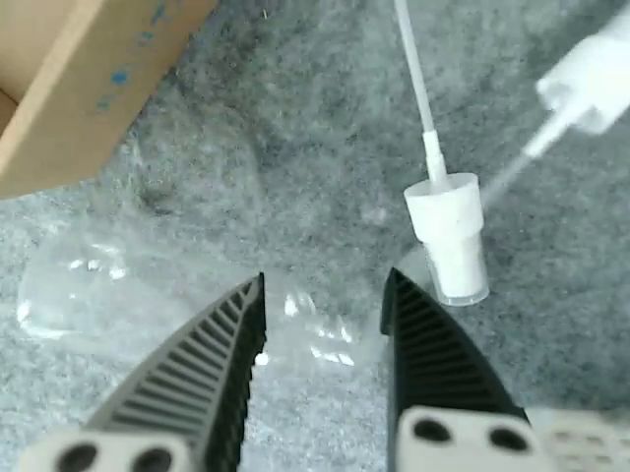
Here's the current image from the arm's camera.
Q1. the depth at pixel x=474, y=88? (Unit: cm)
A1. 14.3

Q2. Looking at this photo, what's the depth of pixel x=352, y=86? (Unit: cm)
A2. 14.8

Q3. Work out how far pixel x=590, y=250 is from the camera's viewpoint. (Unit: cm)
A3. 15.1

